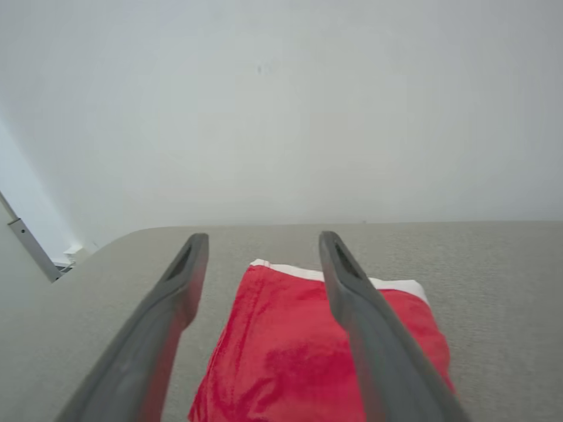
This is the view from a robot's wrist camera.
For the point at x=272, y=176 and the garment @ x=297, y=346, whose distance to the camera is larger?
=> Probably the point at x=272, y=176.
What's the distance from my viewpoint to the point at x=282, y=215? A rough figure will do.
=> I'd say 672 mm.
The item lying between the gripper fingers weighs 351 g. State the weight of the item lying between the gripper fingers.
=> It weighs 351 g.
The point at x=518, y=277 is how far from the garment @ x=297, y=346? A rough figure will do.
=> Looks like 219 mm.
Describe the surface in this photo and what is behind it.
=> It is a plain gray surface with a pale wall behind it.
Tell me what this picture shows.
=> A piece of red fabric with a white edge lies on a gray surface in front of a pale wall, with two dark gripper fingers reaching in from the bottom.
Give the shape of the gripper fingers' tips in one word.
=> Rounded
